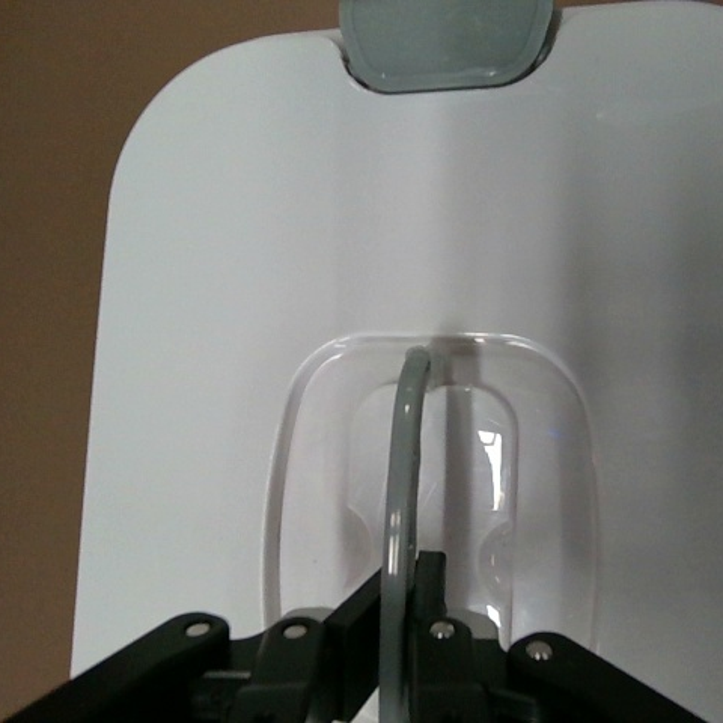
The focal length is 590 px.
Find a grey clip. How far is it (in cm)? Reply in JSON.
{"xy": [407, 45], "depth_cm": 21.5}
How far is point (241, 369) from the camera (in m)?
0.23
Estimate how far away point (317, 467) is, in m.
0.22
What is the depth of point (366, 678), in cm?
11.9
